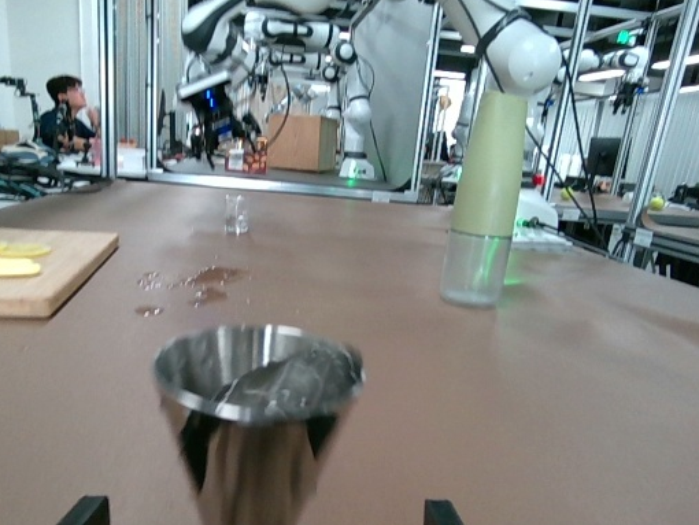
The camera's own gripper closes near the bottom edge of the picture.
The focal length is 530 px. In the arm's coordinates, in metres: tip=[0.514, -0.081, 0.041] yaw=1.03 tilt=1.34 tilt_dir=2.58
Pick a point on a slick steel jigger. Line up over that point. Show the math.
Slick steel jigger: pixel (252, 446)
Going straight down, the gripper lands at: (268, 507)
Offset right in the picture: about -0.003 m
Offset up in the picture: about -0.034 m (measured in the arm's xy plane; from this camera angle, the point appears above the landing spot)
Picture right, in the arm's axes = (cos(yaw), sin(yaw)) = (cos(1.03), sin(1.03)) = (0.515, 0.857)
Picture up, in the arm's axes = (-sin(yaw), cos(yaw)) = (-0.857, 0.515)
Move = offset right * picture right + offset up * picture up = -0.003 * (0.515, 0.857) + (-0.034) * (-0.857, 0.515) = (0.028, -0.020) m
New position = tip + move = (0.514, -0.081) + (0.028, -0.020) = (0.542, -0.101) m
Length of the move = sqrt(0.028^2 + (-0.020)^2) = 0.034 m
Already lined up (within 0.02 m)? 0.034 >= 0.02, so no
